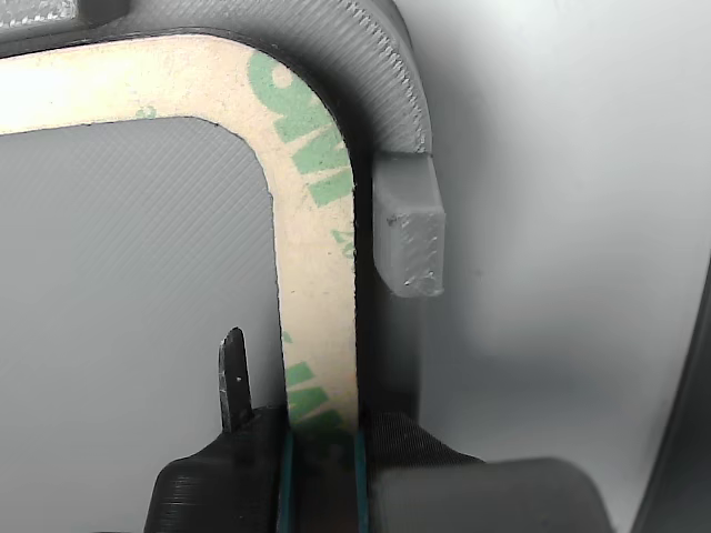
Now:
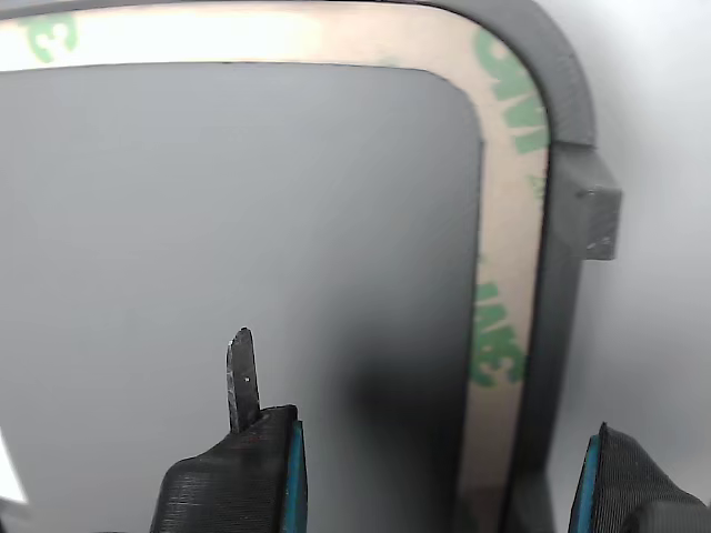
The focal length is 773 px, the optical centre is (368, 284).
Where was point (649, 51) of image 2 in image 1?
[518, 32]
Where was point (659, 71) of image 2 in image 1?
[532, 54]
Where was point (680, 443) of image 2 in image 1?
[597, 459]
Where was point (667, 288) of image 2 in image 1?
[562, 296]
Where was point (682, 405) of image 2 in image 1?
[595, 420]
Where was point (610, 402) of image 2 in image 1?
[510, 421]
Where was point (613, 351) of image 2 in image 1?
[507, 368]
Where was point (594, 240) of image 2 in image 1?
[413, 273]
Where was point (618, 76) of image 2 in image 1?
[482, 63]
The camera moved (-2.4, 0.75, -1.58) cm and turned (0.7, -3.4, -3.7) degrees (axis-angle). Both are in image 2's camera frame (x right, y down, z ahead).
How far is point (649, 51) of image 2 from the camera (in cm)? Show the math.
Same point in image 1: (518, 32)
Lens distortion: too large to triangulate
Estimated depth ≈ 16.6 cm
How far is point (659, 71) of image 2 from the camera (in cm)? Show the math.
Same point in image 1: (532, 54)
Lens distortion: too large to triangulate
Estimated depth ≈ 16.8 cm
